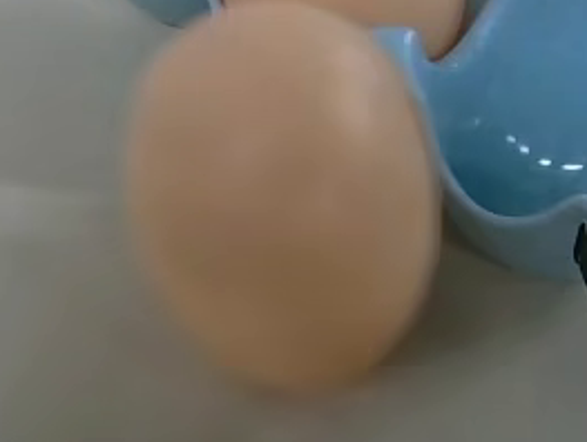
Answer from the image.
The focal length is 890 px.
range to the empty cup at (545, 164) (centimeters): 15.4
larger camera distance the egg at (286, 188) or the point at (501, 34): point at (501, 34)
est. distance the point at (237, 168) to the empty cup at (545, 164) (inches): 2.7
